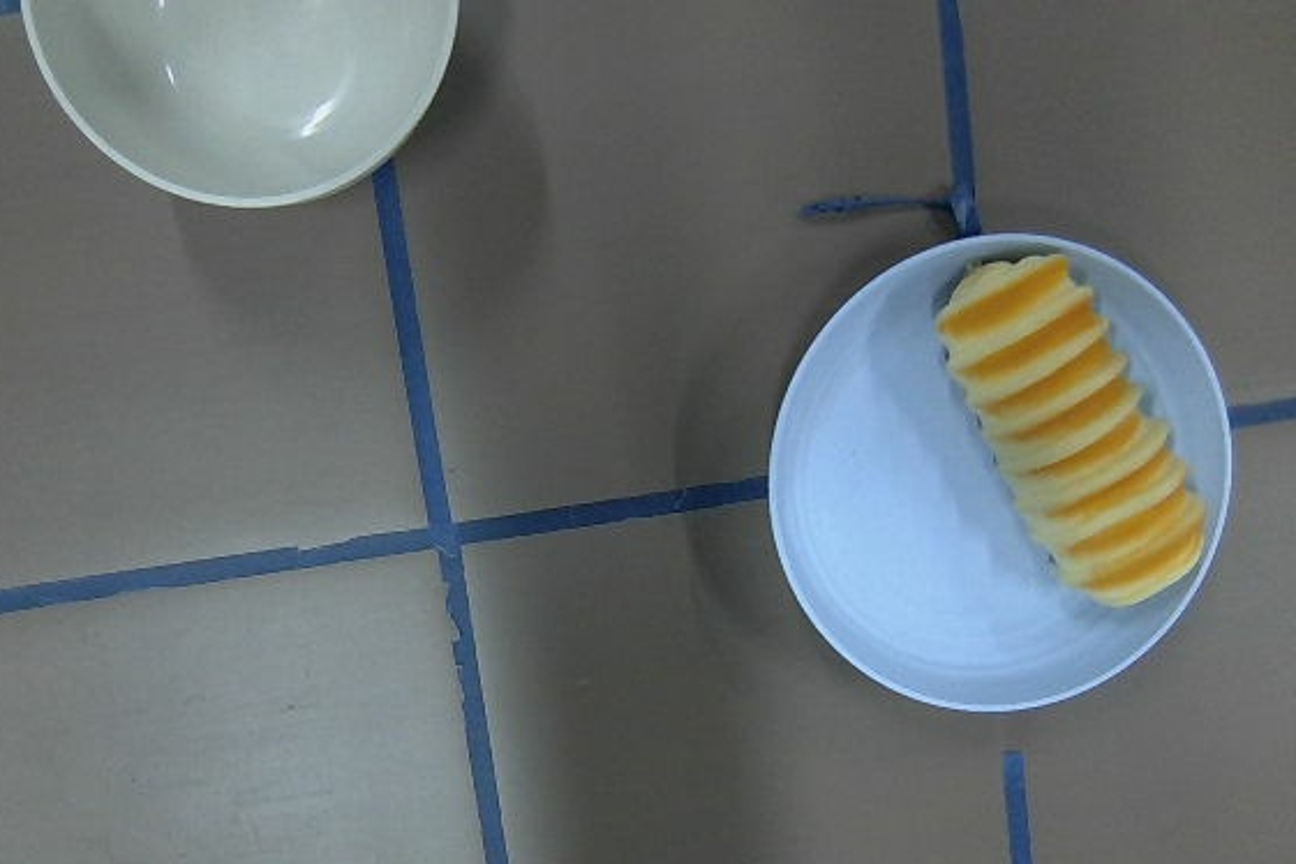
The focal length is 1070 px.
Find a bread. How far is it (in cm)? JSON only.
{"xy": [1093, 472], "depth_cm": 43.2}
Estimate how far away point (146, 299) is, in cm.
44.5
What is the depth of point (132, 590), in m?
0.46
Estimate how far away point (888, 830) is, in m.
0.49
